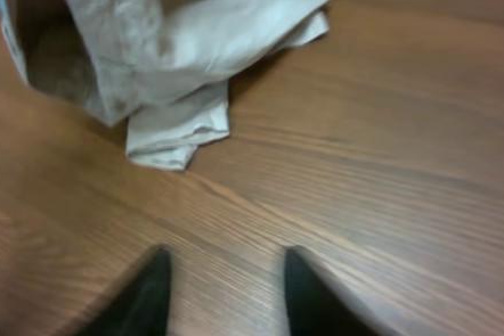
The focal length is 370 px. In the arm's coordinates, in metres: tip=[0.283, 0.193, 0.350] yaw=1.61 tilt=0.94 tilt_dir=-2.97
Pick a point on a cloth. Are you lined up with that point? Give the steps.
Cloth: pixel (179, 27)
Where the gripper would land if lowered straight down: (285, 316)
Gap right in the picture ≈ -0.107 m
Gap up in the picture ≈ 0.330 m
Picture right, in the arm's axes = (cos(yaw), sin(yaw)) = (cos(1.61), sin(1.61)) = (-0.039, 0.999)
Picture up, in the arm's axes = (-sin(yaw), cos(yaw)) = (-0.999, -0.039)
Move = gap right * picture right + gap up * picture up = -0.107 * (-0.039, 0.999) + 0.330 * (-0.999, -0.039) = (-0.325, -0.120) m
Target = tip + move = (0.283, 0.193) + (-0.325, -0.120) = (-0.042, 0.073) m
Length of the move = sqrt((-0.325)^2 + (-0.120)^2) = 0.346 m
Lined up (within 0.02 m)? 0.346 >= 0.02, so no
